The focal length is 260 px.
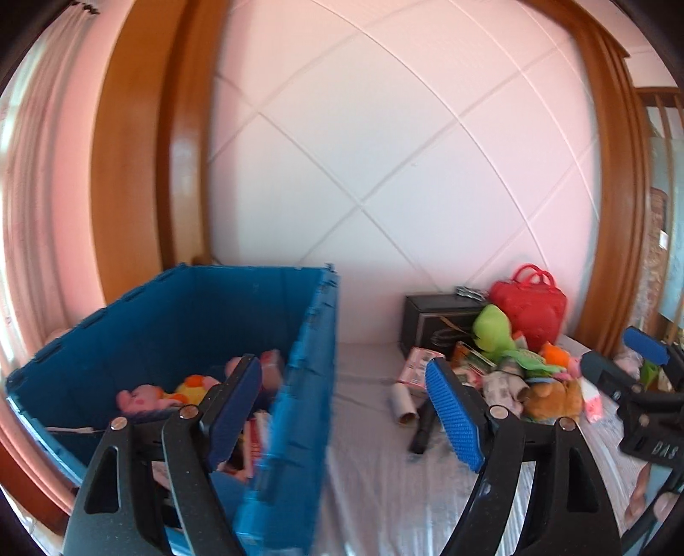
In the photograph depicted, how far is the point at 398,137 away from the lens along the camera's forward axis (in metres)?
0.631

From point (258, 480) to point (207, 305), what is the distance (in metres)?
0.587

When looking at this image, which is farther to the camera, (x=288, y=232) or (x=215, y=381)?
(x=288, y=232)

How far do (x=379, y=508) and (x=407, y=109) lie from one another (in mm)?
926

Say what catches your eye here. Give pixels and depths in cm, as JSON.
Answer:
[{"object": "green plush", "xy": [493, 332], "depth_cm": 58.6}, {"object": "blue crate", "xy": [299, 385], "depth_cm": 21.9}, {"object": "black marker", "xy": [423, 432], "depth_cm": 45.0}, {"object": "black box", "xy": [435, 319], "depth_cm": 66.7}, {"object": "red bag", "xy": [529, 306], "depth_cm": 64.7}, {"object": "cardboard tube", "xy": [403, 404], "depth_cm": 51.8}]

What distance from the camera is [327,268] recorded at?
0.561 meters

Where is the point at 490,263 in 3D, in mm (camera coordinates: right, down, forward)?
(493, -86, 766)

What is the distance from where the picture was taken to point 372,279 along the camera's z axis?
0.768 metres

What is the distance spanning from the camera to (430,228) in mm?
724

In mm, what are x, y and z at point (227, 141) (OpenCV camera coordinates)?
(-324, -421, 610)

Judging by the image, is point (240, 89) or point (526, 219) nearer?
point (240, 89)

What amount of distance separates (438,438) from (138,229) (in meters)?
0.884

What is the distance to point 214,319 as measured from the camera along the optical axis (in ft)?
2.062

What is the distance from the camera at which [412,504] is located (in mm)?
320

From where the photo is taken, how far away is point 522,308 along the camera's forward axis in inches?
25.62

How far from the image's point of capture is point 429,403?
527 mm

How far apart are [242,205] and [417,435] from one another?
717 mm

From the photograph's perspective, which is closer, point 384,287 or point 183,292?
point 183,292
